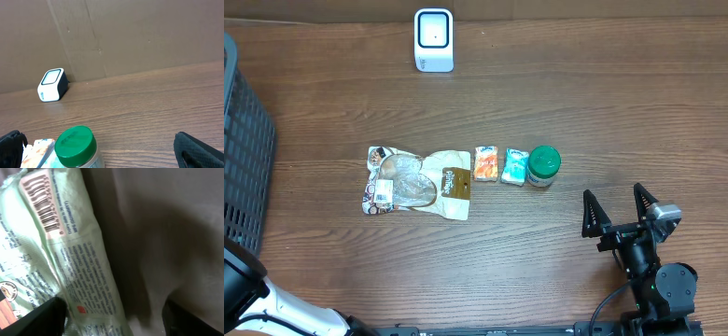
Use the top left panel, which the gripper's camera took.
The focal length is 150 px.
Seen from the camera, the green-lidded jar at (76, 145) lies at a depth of 23.5 cm.
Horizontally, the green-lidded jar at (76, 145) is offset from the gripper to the left.
